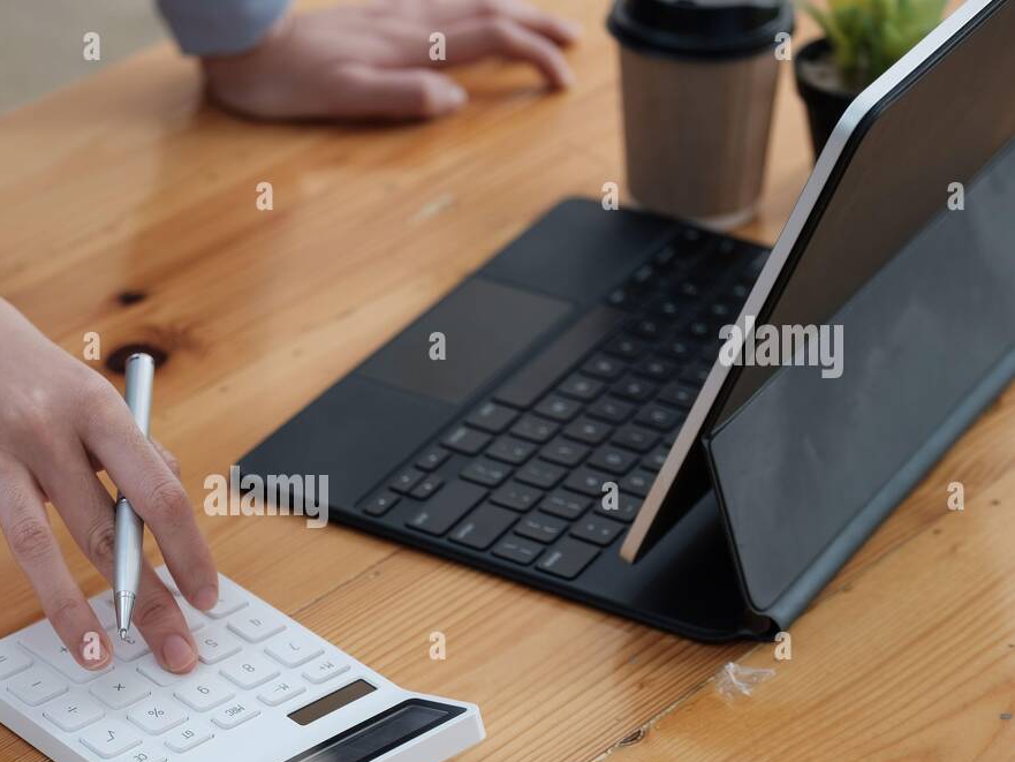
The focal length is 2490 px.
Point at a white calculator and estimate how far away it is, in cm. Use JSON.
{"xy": [220, 724], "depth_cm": 83.8}
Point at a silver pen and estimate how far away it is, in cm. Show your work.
Position in the image: (125, 508)
Edge pixels: (121, 638), (142, 353)
Size in the image = √((142 − 121)² + (638 − 353)²) = 286 px
Physical size ≈ 10.2 cm
Depth = focal length × physical size ÷ size in the image = 2490 × 10.2 ÷ 286 = 88.8 cm
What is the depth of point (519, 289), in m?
1.076
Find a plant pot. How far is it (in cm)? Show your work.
Position in the image: (820, 90)
Edge pixels: (815, 40), (822, 153)
Size in the image = √((822 − 815)² + (153 − 40)²) = 113 px
Physical size ≈ 4.9 cm
Depth = focal length × physical size ÷ size in the image = 2490 × 4.9 ÷ 113 = 108.0 cm
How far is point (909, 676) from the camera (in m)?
0.862
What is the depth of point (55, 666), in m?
0.869
